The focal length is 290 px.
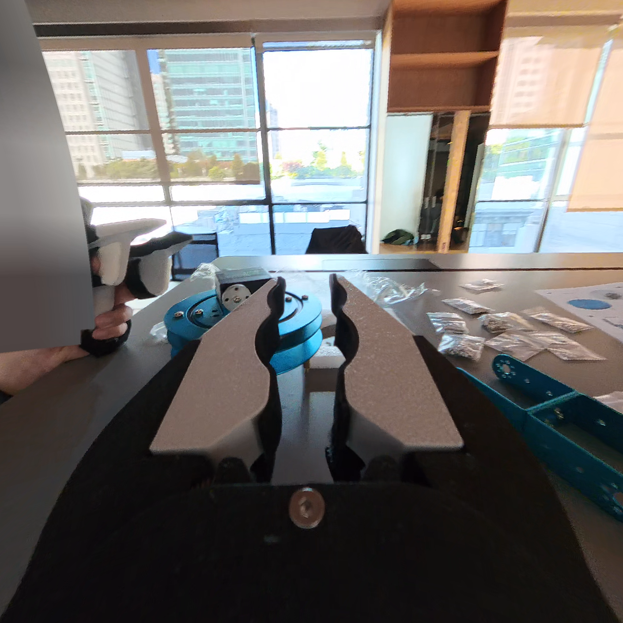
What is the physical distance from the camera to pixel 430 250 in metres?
3.141

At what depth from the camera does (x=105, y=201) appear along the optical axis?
3.530 m

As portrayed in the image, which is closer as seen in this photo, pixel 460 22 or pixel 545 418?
pixel 545 418

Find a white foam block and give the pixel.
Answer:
[325, 354]

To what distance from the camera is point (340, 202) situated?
11.563 feet

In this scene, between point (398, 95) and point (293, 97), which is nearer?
point (398, 95)

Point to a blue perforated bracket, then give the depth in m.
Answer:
[568, 419], 0.214 m

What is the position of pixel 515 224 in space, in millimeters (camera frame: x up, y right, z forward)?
(1103, 2535, 3620)

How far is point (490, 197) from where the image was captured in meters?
3.482

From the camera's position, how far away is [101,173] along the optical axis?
11.162ft

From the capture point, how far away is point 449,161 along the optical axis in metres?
2.798

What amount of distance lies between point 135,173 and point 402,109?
3005mm

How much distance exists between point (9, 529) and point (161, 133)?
4.037 metres

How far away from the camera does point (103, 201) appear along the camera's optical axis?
352.2 centimetres

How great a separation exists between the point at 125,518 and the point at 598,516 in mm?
223

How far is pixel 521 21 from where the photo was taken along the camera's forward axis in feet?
8.542

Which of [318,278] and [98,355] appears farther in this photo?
[318,278]

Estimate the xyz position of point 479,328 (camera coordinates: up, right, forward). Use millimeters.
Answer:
(-19, 205, 361)

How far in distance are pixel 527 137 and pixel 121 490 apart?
446.4 centimetres
